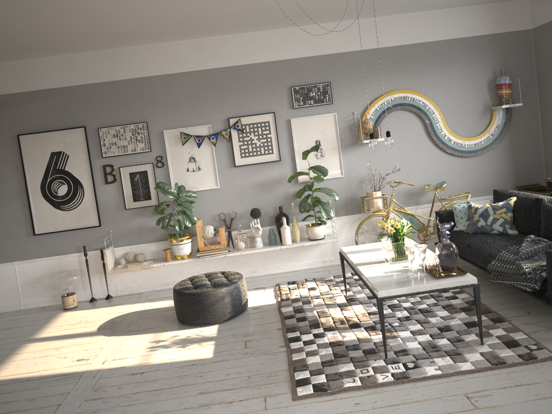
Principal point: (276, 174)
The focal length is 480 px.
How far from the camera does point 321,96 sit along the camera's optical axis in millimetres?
5899

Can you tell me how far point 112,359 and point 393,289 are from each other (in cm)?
242

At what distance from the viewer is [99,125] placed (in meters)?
5.80

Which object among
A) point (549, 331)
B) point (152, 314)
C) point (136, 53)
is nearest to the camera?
point (549, 331)

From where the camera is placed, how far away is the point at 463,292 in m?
4.43

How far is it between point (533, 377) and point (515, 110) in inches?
158

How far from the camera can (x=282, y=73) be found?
19.3 feet

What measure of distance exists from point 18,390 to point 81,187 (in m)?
2.65

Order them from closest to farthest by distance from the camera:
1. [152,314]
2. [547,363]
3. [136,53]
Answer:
[547,363] < [152,314] < [136,53]

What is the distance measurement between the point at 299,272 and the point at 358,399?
9.73 ft

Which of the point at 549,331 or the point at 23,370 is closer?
the point at 549,331

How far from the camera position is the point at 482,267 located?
449cm

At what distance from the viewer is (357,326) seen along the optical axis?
399 cm

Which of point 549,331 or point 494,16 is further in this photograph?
point 494,16

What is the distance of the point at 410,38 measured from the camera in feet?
19.5

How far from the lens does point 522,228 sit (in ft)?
15.5

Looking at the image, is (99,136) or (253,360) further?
(99,136)

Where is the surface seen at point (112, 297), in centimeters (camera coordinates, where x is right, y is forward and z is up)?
(-200, 585, -151)

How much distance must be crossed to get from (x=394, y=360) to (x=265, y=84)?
3639 millimetres

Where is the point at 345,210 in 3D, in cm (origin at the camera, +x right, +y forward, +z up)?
(87, 602, -46)

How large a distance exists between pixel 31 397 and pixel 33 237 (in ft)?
9.01

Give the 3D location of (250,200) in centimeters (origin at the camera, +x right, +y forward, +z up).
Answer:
(-31, 596, -33)

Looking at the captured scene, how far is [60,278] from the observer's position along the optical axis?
5.44 meters
